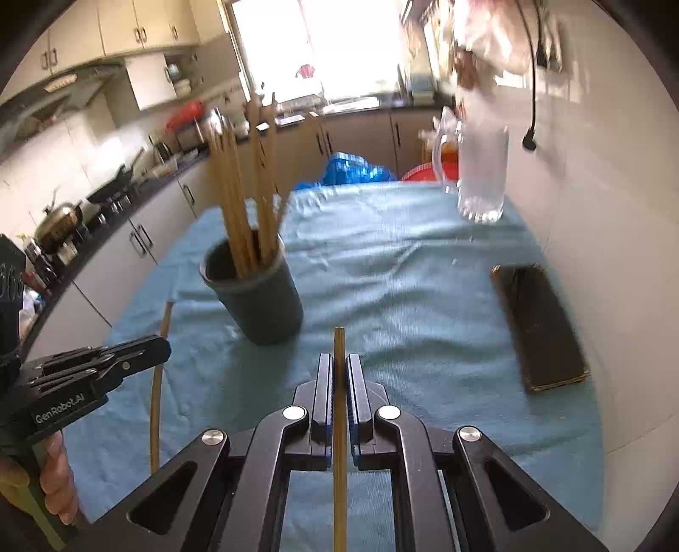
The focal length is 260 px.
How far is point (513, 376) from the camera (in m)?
0.19
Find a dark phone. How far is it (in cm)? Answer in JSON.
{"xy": [545, 344], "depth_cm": 19.2}
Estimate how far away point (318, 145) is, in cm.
125.5
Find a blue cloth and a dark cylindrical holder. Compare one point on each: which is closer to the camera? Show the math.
Blue cloth: at (385, 263), depth ≈ 32.8 cm
Dark cylindrical holder: at (262, 301), depth ≈ 22.9 cm
Comparison: 22.9 < 32.8
Answer: dark cylindrical holder
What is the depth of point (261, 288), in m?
0.22
